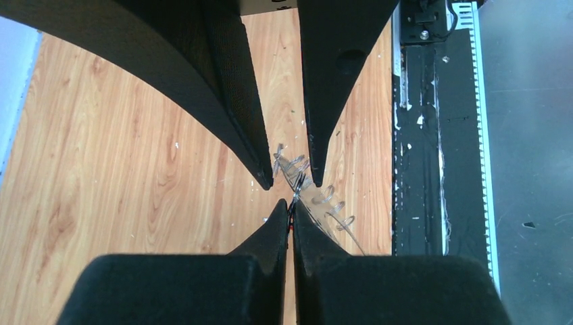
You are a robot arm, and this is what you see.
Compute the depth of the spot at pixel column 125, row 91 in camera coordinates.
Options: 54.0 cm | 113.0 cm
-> 54.0 cm
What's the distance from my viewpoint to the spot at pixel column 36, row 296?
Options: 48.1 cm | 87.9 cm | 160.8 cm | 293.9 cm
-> 48.1 cm
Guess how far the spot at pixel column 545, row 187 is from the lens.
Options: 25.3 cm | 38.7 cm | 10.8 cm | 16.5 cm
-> 38.7 cm
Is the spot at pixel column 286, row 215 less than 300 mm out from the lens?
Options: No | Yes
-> Yes
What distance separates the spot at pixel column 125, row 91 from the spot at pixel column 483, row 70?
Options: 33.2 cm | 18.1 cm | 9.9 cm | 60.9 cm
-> 60.9 cm
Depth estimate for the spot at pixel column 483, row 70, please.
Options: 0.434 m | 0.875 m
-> 0.434 m
